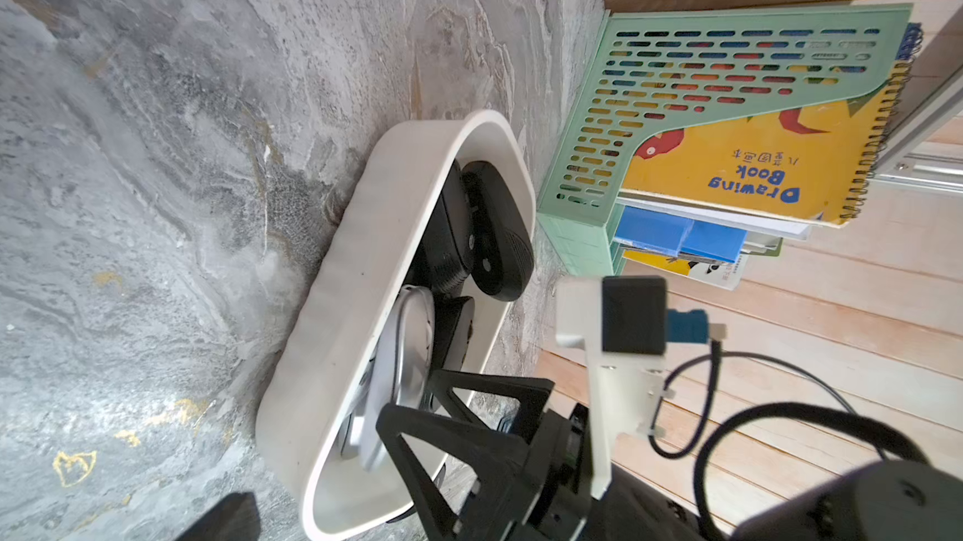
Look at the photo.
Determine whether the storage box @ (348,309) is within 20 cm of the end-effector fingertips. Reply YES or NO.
YES.

